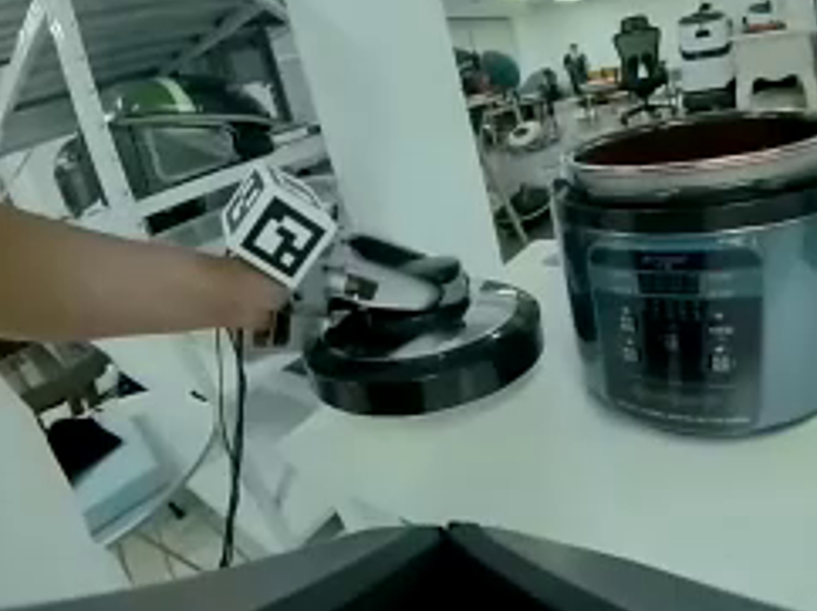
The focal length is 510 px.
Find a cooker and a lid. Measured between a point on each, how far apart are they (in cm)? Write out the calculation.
Cooker: pixel (717, 244), depth ≈ 28.1 cm
Lid: pixel (366, 369), depth ≈ 42.9 cm
Difference in the image plane ≈ 25.0 cm
Depth difference = 42.9 − 28.1 = 14.8 cm
Straight-line distance = √(difference in the image plane² + depth difference²) = √(25.0² + 14.8²) = 29.1 cm
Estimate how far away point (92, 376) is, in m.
1.309
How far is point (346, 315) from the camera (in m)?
0.491
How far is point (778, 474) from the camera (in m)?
0.320
